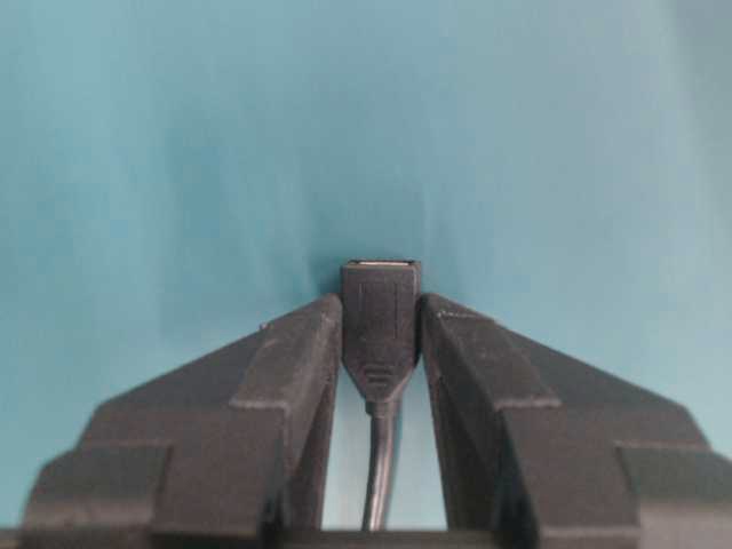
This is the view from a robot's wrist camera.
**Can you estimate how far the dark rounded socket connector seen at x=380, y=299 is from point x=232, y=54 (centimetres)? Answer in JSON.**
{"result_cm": 6.2}

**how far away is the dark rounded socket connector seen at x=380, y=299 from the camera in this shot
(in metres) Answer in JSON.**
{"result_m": 0.157}

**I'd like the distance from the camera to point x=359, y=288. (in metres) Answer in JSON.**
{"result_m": 0.158}

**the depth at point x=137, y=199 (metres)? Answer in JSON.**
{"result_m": 0.165}

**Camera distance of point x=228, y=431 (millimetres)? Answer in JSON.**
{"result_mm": 76}

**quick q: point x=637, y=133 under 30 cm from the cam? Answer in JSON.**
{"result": true}

